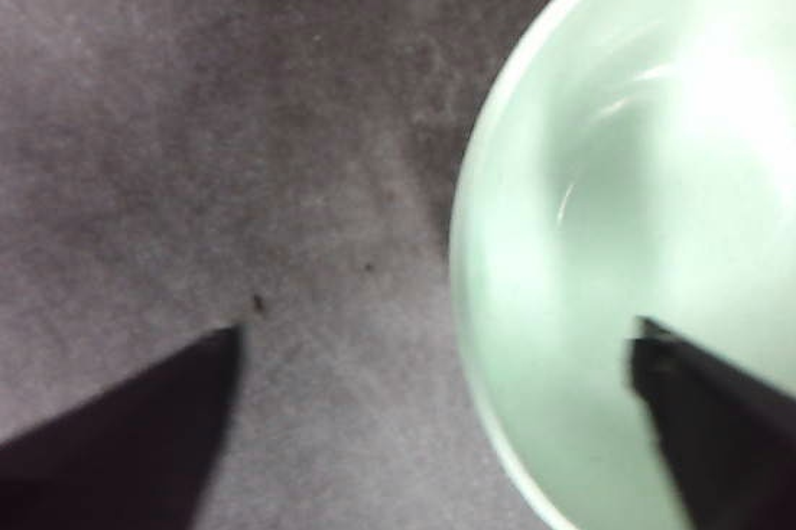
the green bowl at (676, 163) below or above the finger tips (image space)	above
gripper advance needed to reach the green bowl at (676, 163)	0.061 m
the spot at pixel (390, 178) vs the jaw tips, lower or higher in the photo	higher
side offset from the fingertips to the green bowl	right: 0.067 m
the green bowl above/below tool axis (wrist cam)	up: 0.019 m
